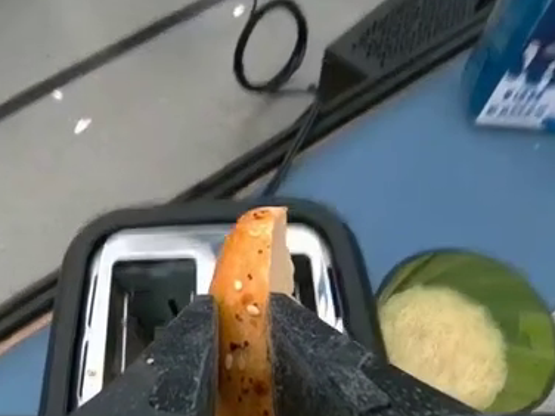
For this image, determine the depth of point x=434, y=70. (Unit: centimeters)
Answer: 48.5 cm.
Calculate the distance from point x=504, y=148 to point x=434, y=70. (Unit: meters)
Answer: 0.100 m.
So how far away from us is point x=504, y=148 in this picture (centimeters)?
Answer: 44.5 cm.
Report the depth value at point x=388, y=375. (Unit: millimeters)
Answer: 68 mm.
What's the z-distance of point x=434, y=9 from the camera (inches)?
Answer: 39.4 in.
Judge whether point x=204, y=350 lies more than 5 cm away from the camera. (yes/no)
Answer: Yes.
